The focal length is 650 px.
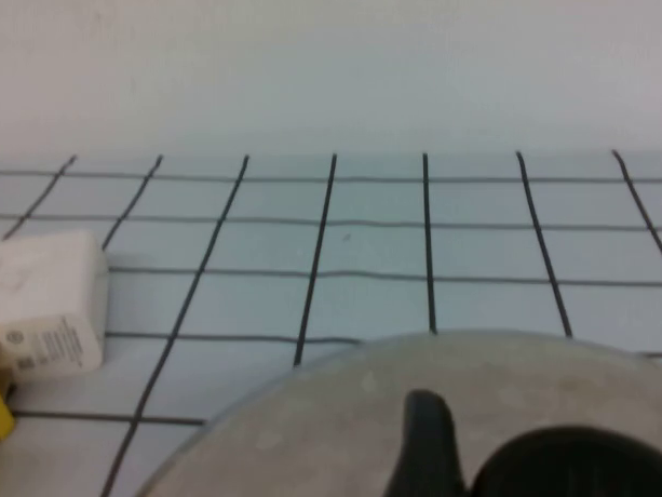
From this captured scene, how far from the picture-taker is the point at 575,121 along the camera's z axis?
36.0 centimetres

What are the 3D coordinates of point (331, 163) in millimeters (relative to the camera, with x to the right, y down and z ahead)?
(0, -47, 364)

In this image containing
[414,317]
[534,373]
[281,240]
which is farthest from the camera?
[281,240]

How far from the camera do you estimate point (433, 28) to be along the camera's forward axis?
33.6cm

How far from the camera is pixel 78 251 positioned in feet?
0.82

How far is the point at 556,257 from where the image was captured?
11.26 inches

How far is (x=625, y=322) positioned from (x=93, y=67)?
29.0cm

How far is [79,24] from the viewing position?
0.34 metres

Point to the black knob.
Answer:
(569, 469)

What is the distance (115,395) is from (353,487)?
9.0 centimetres

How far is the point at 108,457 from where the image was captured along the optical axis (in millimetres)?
201

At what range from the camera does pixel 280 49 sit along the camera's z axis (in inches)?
13.60

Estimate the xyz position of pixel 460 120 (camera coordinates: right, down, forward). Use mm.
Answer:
(71, -70, 362)

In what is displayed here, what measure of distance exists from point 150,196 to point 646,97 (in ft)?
0.87

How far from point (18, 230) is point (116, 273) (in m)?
0.07

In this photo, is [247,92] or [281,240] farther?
[247,92]

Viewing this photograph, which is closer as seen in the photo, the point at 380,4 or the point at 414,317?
the point at 414,317

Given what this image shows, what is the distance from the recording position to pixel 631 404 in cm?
20.5
